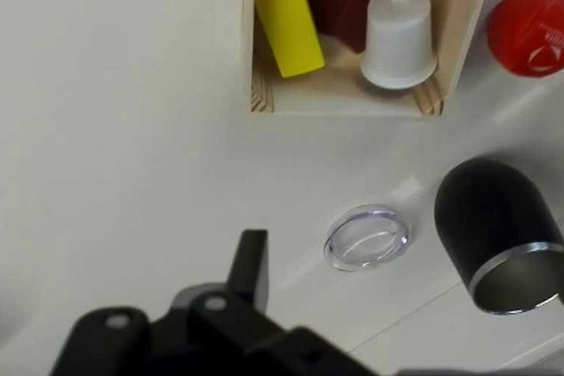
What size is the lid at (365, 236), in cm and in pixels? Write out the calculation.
Real size ≈ 7.9 cm
Opposite edges: (324, 250), (404, 224)
Size in the image = √((404 − 324)² + (250 − 224)²) = 84 px
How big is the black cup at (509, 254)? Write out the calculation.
Real size ≈ 12.6 cm
Opposite edges: (463, 163), (536, 306)
Size in the image = √((536 − 463)² + (306 − 163)²) = 161 px
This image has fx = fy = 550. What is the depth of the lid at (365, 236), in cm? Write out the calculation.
Distance from the camera = focal length × real size / size in the image = 550 × 7.9 / 84 = 51.7 cm
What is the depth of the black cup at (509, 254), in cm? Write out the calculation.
Distance from the camera = focal length × real size / size in the image = 550 × 12.6 / 161 = 43.0 cm
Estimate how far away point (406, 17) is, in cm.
31.7
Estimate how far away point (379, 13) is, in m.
0.323
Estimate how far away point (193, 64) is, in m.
0.368
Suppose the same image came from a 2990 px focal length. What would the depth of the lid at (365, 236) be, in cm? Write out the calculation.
Distance from the camera = focal length × real size / size in the image = 2990 × 7.9 / 84 = 281.2 cm
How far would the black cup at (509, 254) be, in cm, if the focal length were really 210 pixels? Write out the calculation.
Distance from the camera = focal length × real size / size in the image = 210 × 12.6 / 161 = 16.4 cm
